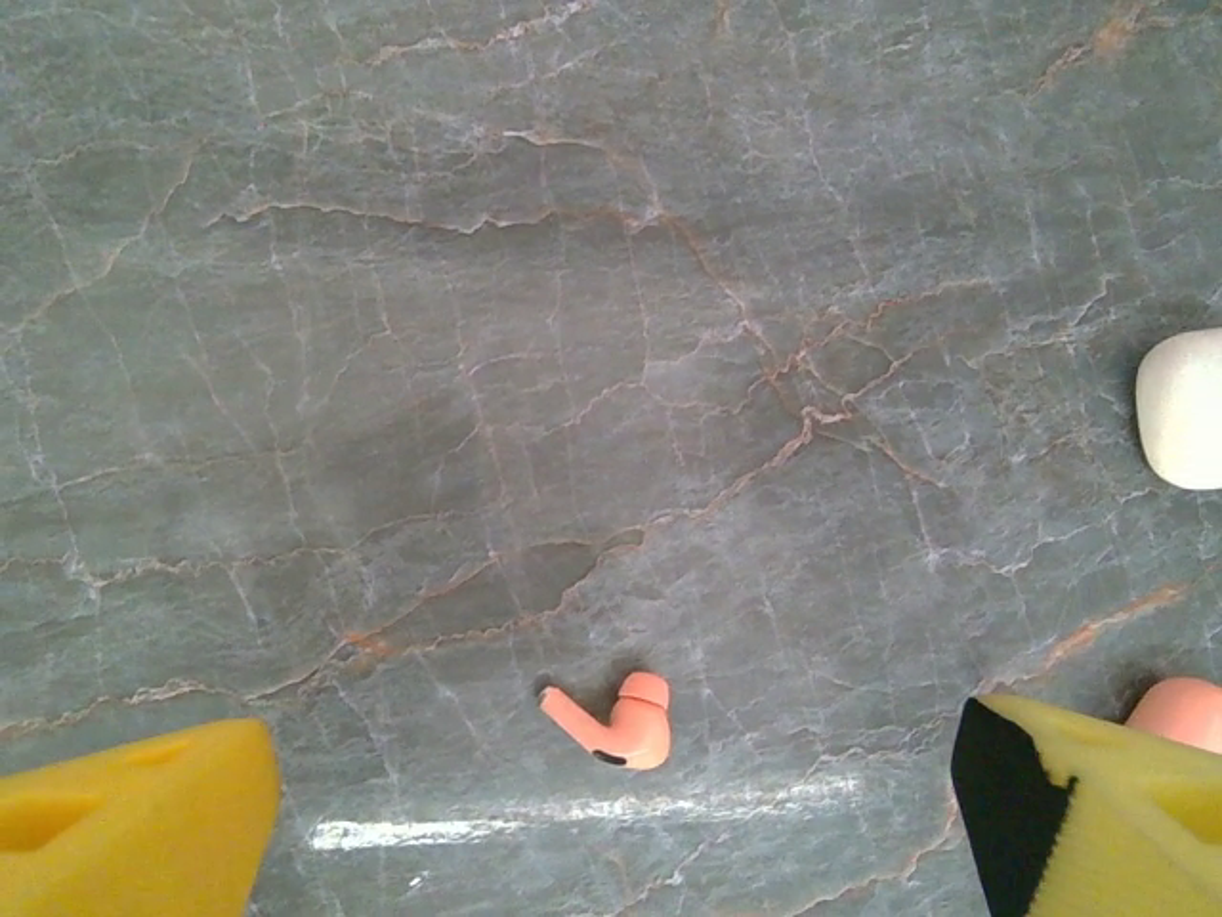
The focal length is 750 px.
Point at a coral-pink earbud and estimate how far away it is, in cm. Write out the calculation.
Position in the image: (634, 744)
Edge pixels: (554, 721), (667, 721)
Size in pixels = 667 − 554 = 113 px
Actual size ≈ 2.6 cm
Depth = focal length × actual size / size in pixels = 750 × 2.6 / 113 = 17.3 cm
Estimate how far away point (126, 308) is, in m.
0.159
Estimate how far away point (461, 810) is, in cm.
17.6
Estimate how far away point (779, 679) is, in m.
0.195
